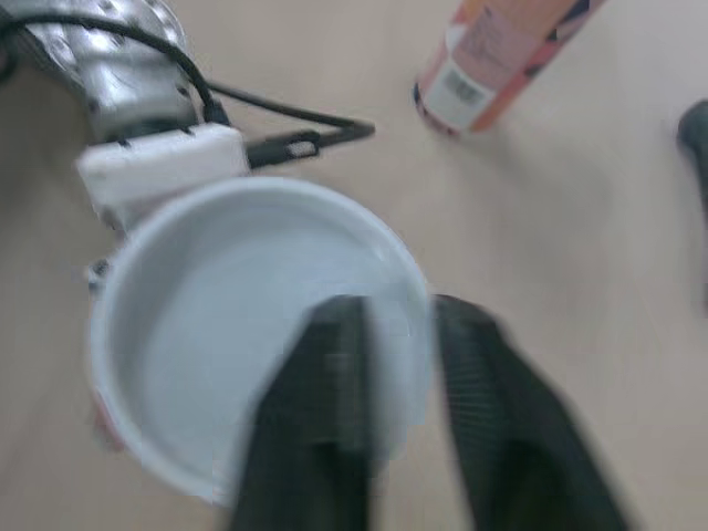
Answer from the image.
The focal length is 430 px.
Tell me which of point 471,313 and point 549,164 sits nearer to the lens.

point 471,313

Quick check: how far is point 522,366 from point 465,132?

278 millimeters

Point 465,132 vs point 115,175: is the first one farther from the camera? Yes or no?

yes

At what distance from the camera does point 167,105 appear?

196 millimeters

